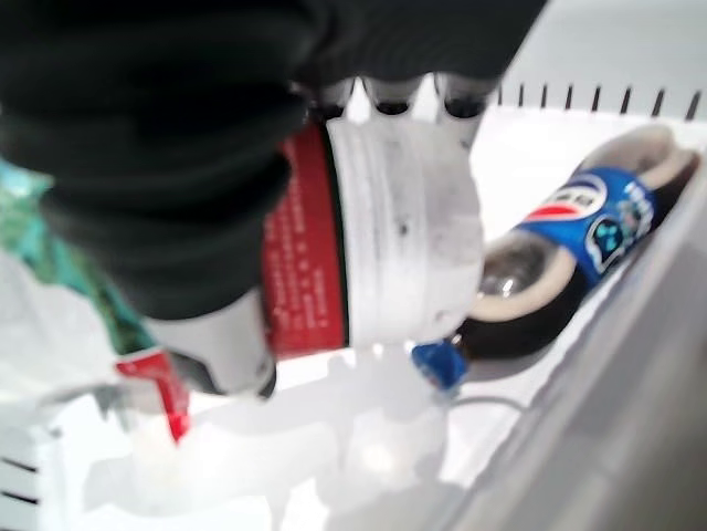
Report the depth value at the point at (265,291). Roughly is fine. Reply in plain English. The depth at the point at (265,291) is 9 cm.
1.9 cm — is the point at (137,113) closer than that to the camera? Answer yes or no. No.
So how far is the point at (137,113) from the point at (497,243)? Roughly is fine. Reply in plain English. As the crow flies, the point at (137,113) to the point at (497,243) is 18 cm.
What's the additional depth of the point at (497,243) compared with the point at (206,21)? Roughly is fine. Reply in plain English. Along the optical axis, the point at (497,243) is offset behind the point at (206,21) by 14 cm.
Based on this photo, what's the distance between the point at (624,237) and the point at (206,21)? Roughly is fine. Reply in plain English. The 3D distance between the point at (624,237) and the point at (206,21) comes to 22 cm.
